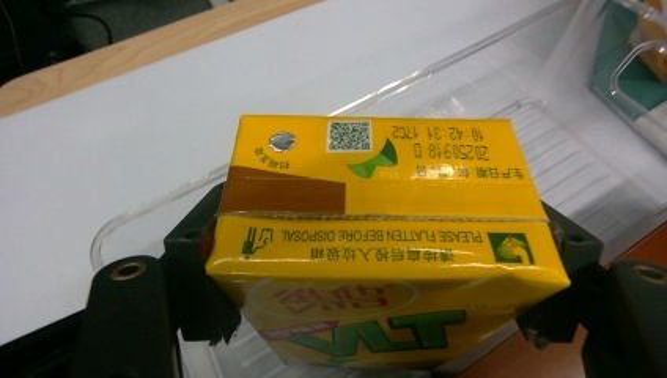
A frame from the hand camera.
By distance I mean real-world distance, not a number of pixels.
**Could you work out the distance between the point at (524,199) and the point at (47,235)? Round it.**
10 inches

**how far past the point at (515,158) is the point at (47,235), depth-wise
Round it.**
5 inches

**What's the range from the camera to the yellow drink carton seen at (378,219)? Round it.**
3 inches

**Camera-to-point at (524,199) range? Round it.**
3 inches

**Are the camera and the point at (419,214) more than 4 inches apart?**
Nope

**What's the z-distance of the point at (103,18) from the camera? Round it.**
54 inches

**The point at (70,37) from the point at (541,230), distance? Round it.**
64 inches

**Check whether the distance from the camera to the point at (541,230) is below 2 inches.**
Nope

